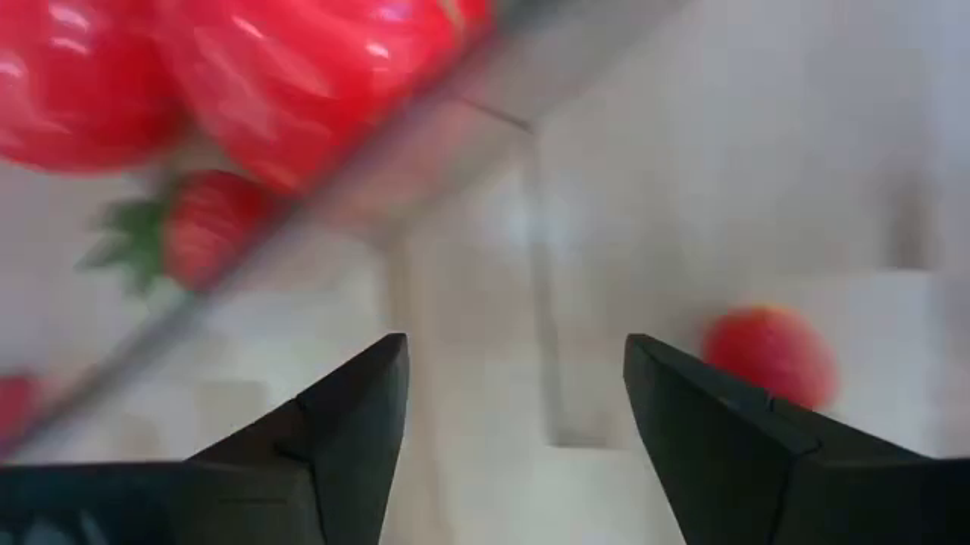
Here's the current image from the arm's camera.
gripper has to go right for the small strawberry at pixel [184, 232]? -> no
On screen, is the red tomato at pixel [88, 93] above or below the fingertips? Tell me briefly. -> The red tomato at pixel [88, 93] appears above the fingertips in the photo.
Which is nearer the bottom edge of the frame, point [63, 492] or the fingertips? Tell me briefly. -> Point [63, 492] is closer to the bottom edge than the fingertips.
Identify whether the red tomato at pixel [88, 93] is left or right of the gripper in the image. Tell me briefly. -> Left, that's it.
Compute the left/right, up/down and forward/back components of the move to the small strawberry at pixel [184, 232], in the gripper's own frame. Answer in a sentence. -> It's 8.0 cm left, 2.4 cm up and 1.3 cm forward in the gripper's frame.
